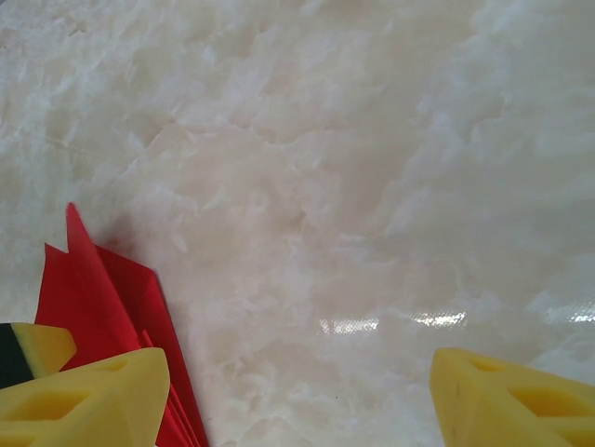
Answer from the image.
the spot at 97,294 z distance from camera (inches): 10.5
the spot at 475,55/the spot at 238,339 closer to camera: spot at 475,55
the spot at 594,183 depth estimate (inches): 5.6
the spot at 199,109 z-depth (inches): 9.9
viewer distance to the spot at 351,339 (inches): 7.0
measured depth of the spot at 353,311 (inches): 7.1
